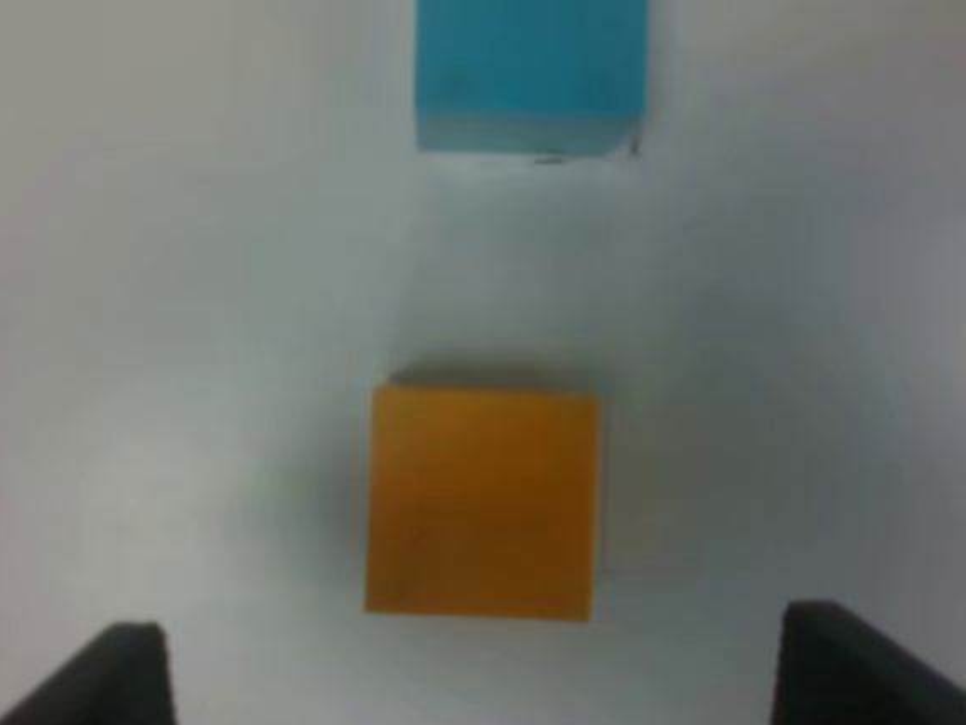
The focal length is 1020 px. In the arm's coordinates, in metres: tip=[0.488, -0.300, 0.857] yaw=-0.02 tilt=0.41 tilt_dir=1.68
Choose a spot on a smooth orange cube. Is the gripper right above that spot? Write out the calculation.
Smooth orange cube: at (484, 476)
Going straight down, the gripper lands at: (451, 574)
Offset right in the image ≈ 0.006 m
Offset up in the image ≈ 0.018 m
Image right, in the arm's axes = (cos(yaw), sin(yaw)) = (cos(-0.02), sin(-0.02)) = (1.000, -0.020)
Image up, in the arm's axes = (-sin(yaw), cos(yaw)) = (0.020, 1.000)
Move = offset right × image right + offset up × image up = 0.006 × (1.000, -0.020) + 0.018 × (0.020, 1.000) = (0.006, 0.018) m
Target = tip + move = (0.488, -0.300) + (0.006, 0.018) = (0.494, -0.282) m
Length of the move = √(0.006² + 0.018²) = 0.019 m
Lined up (within 0.02 m)? 0.019 < 0.02, so yes
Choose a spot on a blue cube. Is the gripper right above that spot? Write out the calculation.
Blue cube: at (540, 76)
Going straight down, the gripper lands at: (451, 574)
Offset right in the image ≈ 0.014 m
Offset up in the image ≈ 0.088 m
Image right, in the arm's axes = (cos(yaw), sin(yaw)) = (cos(-0.02), sin(-0.02)) = (1.000, -0.020)
Image up, in the arm's axes = (-sin(yaw), cos(yaw)) = (0.020, 1.000)
Move = offset right × image right + offset up × image up = 0.014 × (1.000, -0.020) + 0.088 × (0.020, 1.000) = (0.016, 0.088) m
Target = tip + move = (0.488, -0.300) + (0.016, 0.088) = (0.504, -0.212) m
Length of the move = √(0.016² + 0.088²) = 0.089 m
Lined up (within 0.02 m)? 0.089 ≥ 0.02, so no
